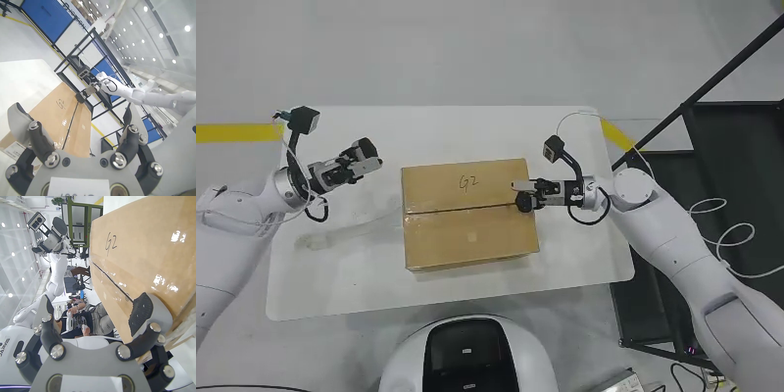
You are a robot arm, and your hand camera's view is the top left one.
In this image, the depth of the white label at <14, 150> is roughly 0.20 m.
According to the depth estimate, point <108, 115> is 3.23 m from the camera.
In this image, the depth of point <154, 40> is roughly 4.63 m.
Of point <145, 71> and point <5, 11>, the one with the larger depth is point <145, 71>.
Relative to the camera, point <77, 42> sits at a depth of 2.68 m.
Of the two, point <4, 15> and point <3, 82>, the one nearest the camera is point <3, 82>.
